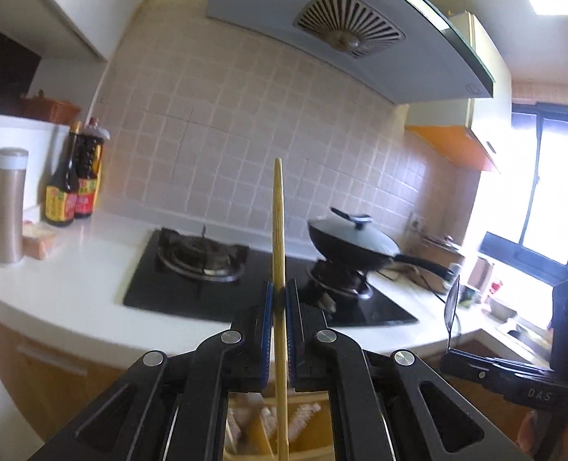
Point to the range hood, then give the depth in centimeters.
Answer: (x=341, y=35), 57.8 centimeters
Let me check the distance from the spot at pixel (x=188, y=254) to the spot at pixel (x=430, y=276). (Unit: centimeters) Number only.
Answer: 103.6
